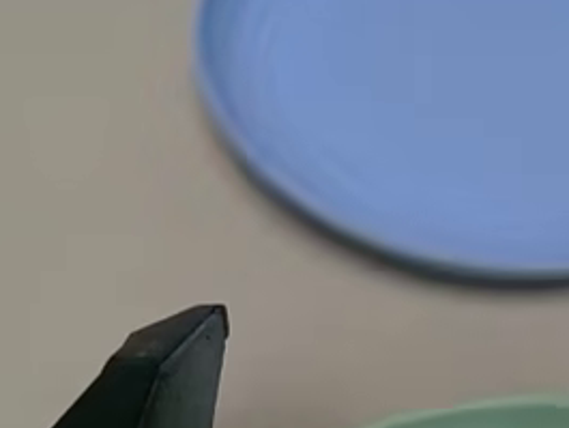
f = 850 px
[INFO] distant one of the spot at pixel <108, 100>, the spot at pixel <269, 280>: the spot at pixel <108, 100>
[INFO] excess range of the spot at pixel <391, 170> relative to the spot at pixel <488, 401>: 4.3cm
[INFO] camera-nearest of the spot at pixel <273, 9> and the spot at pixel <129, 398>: the spot at pixel <129, 398>
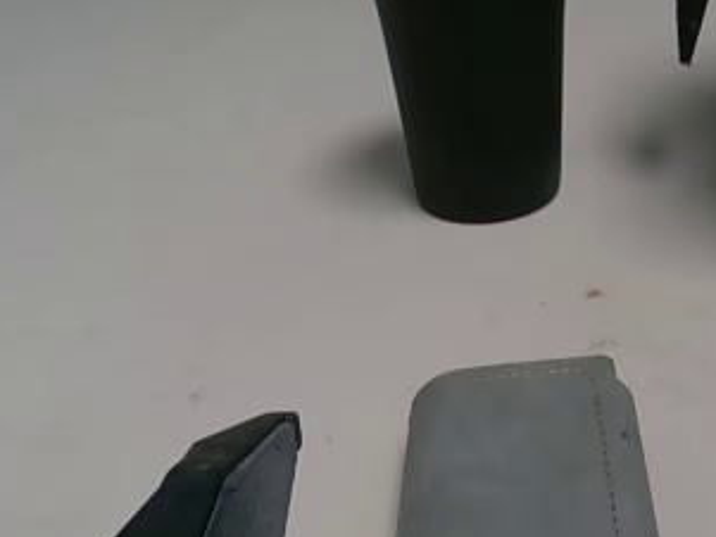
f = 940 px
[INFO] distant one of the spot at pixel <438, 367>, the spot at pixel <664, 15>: the spot at pixel <664, 15>
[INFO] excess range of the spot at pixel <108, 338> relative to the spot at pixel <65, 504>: 7.3cm
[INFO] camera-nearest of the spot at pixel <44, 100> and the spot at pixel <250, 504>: the spot at pixel <250, 504>
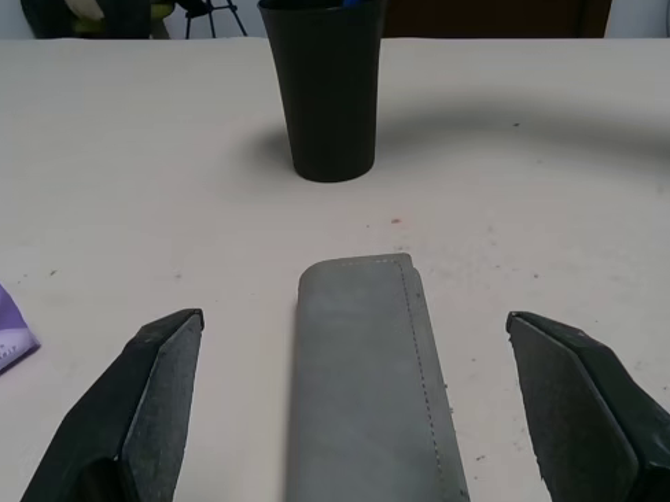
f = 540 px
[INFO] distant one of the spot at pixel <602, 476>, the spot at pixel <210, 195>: the spot at pixel <210, 195>
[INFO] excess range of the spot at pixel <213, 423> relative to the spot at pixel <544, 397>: 11.5cm
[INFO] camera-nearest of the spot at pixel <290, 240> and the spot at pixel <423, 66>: the spot at pixel <290, 240>
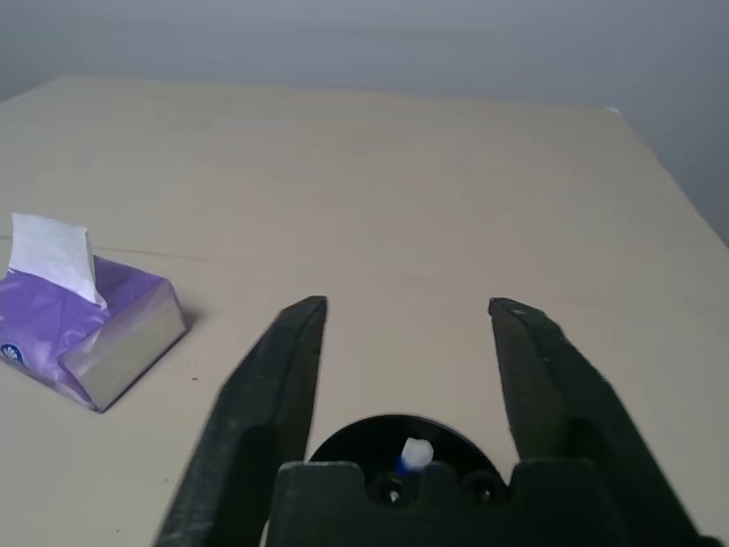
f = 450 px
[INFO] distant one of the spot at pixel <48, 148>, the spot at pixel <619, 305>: the spot at pixel <48, 148>
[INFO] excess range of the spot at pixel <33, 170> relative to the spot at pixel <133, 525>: 37.4cm
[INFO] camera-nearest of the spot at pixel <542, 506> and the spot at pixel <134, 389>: the spot at pixel <542, 506>
